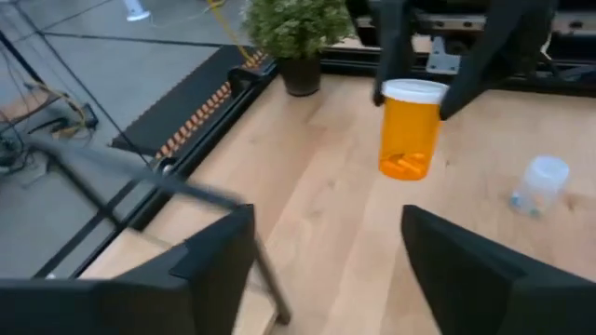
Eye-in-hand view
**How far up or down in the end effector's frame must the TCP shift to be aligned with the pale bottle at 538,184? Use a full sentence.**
The gripper's vertical error to the pale bottle at 538,184, expressed in its own frame, is 58 millimetres down.

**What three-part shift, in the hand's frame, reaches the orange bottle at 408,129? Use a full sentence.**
The TCP reaches the orange bottle at 408,129 after a tool-frame translation of 63 millimetres to the right, 11 millimetres up and 107 millimetres forward.

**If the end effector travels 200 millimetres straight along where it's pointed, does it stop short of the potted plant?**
Yep.

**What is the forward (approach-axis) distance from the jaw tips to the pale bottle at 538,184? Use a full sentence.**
For the fingertips to be even with the pale bottle at 538,184, the arm must advance 177 millimetres.

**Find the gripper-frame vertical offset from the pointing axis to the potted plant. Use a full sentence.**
Relative to where the jaws point in the wrist view, the potted plant is 92 millimetres up.

